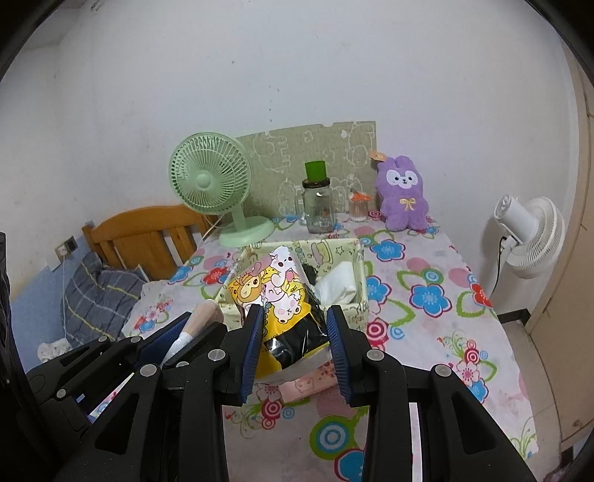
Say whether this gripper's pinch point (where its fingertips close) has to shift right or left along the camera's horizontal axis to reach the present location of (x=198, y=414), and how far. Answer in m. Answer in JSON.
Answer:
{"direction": "left", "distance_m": 0.028}

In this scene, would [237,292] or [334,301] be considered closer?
[237,292]

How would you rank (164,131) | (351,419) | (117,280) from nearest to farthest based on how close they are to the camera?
(351,419) → (164,131) → (117,280)

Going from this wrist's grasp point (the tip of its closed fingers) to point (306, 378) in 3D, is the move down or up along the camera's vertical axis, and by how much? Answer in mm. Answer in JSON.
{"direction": "down", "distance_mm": 123}

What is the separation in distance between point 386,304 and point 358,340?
304mm

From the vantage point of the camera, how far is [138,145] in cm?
65.6

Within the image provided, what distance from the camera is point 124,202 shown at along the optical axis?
803 mm

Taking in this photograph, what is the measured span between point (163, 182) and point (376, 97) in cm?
77.8

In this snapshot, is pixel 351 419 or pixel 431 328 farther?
pixel 431 328

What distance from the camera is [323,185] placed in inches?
21.23

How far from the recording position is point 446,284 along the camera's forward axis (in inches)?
14.30

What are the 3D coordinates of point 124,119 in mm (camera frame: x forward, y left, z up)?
(596, 679, 534)

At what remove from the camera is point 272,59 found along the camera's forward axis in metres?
0.475

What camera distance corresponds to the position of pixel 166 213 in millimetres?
772

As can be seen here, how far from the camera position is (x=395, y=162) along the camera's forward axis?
570 millimetres

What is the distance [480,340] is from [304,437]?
288mm

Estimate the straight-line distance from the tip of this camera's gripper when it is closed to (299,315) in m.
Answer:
0.016

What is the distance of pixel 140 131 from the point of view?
62.6cm

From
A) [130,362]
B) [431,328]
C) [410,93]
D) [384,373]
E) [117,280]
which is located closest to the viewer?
[384,373]

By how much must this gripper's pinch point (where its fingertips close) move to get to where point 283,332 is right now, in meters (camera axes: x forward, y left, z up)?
(-0.017, 0.007, -0.004)

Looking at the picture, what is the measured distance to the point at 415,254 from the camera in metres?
0.458

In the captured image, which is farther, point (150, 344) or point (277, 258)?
point (277, 258)

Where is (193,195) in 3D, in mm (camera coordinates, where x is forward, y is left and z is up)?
(501, 244, 142)

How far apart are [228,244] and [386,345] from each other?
49.1 cm

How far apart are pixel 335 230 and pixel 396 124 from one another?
1.209 feet

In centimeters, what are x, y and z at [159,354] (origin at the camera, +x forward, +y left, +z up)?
(10.7, 7.9, -5.9)

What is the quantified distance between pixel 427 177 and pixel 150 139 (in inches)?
37.88
